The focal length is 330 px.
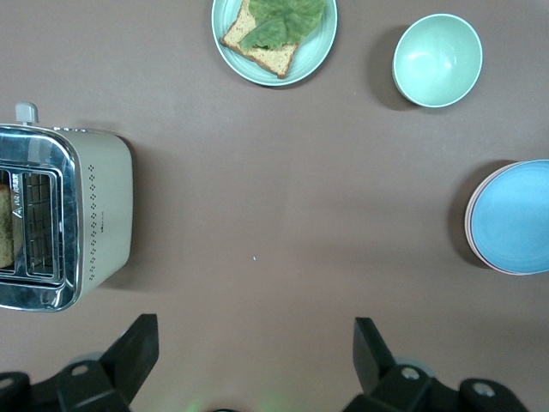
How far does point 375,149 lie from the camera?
1.890ft

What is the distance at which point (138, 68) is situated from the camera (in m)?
0.56

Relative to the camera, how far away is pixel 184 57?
1.814 ft

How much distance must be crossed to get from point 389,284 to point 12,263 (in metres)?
0.60

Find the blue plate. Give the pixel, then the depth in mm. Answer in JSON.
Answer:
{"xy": [519, 215], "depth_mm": 574}

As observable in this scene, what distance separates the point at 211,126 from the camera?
1.884 ft

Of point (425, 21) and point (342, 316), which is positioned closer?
point (425, 21)

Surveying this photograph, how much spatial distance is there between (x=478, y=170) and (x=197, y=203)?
0.50 m

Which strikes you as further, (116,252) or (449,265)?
(449,265)

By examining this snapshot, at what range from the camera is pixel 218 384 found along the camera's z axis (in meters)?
0.67

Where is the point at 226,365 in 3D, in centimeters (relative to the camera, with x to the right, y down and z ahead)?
(-10.0, 30.9, 65.8)

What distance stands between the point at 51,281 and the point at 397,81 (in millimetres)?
582

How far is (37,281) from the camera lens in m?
0.45

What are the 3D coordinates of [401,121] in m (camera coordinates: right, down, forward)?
(0.213, -0.151, 0.567)

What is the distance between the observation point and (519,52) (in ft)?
1.78

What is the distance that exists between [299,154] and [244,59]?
0.18m

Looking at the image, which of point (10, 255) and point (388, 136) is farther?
point (388, 136)

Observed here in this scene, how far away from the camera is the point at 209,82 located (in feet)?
1.84
